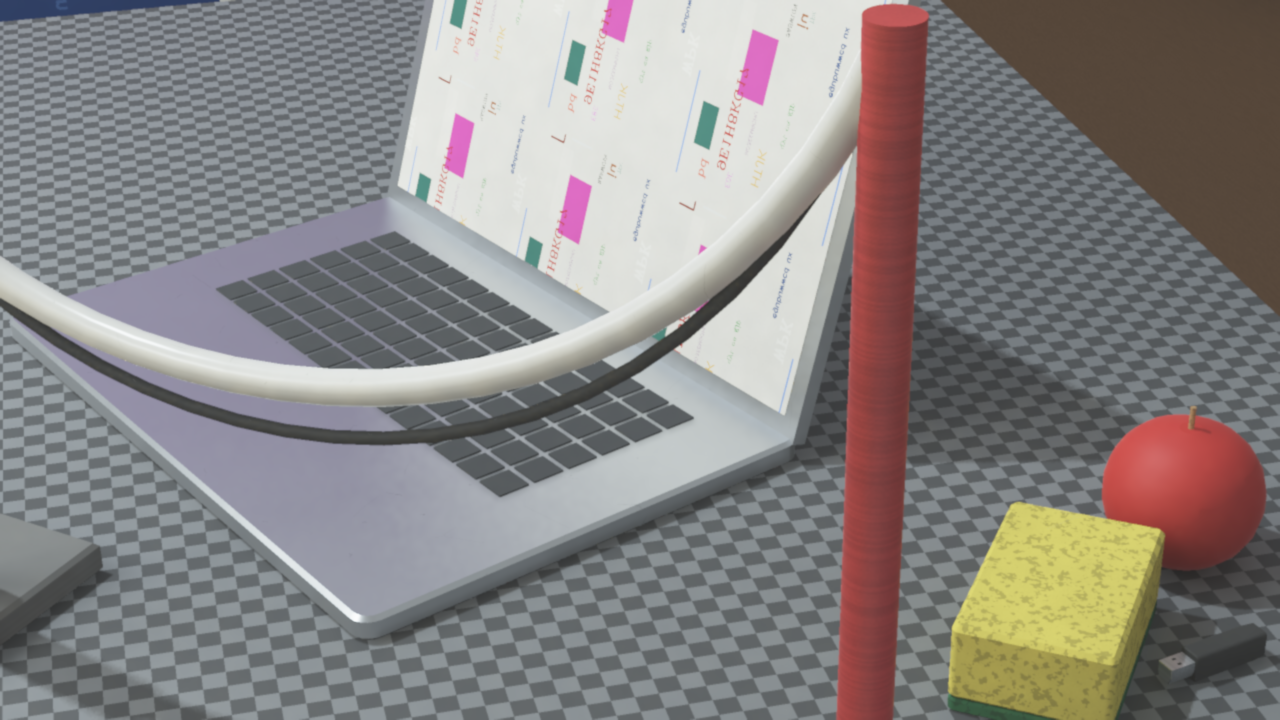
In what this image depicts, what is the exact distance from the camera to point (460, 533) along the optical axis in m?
0.99

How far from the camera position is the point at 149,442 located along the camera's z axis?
1061 millimetres

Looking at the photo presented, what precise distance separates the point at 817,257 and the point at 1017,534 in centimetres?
17.5

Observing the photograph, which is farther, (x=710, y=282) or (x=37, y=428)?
(x=37, y=428)

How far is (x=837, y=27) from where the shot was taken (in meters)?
1.02

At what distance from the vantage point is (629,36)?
3.708 ft

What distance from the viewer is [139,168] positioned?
1.37m

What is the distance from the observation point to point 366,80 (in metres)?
1.49

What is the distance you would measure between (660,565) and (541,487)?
7.1cm

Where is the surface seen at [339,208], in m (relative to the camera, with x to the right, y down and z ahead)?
(-0.173, -0.087, 1.312)

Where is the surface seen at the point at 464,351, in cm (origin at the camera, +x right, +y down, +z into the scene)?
(-8.7, -0.4, 113.0)

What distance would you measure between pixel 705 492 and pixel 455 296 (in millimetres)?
222

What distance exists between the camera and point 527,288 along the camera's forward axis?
1192 millimetres

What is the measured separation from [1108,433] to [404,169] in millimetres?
434

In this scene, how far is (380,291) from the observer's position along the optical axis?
1189 mm

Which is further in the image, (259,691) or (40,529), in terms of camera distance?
(40,529)

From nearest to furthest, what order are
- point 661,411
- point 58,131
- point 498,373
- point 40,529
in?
point 498,373, point 40,529, point 661,411, point 58,131
